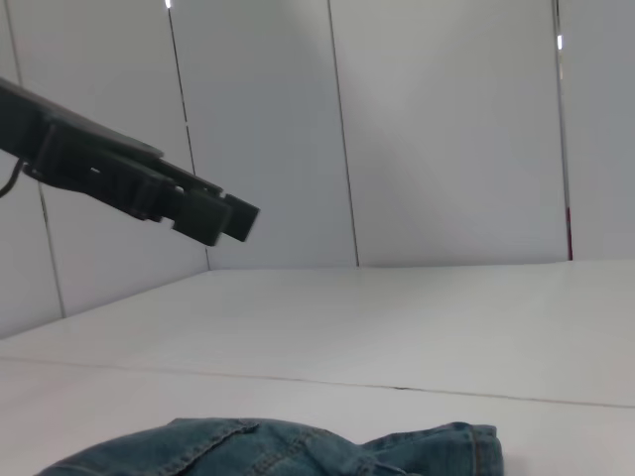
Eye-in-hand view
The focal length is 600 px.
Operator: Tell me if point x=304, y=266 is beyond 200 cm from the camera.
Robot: Nope.
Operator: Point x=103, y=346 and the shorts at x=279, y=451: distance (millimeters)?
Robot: Around 589 mm.
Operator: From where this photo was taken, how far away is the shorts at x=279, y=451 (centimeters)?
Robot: Its depth is about 34.9 cm.
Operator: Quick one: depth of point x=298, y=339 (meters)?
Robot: Depth: 0.770 m.
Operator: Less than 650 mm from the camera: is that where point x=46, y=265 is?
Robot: Nope.
